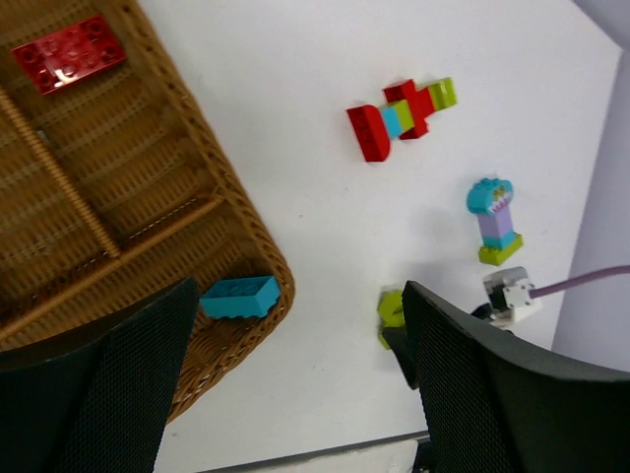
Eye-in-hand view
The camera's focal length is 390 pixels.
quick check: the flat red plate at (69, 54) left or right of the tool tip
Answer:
left
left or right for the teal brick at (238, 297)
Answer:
left
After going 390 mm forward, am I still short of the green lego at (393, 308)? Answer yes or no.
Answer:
no
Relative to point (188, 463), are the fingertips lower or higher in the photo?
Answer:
higher
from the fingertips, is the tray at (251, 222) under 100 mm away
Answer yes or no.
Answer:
no
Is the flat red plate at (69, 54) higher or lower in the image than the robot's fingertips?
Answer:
higher
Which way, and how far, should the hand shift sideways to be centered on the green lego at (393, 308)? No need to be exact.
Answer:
right 102 mm
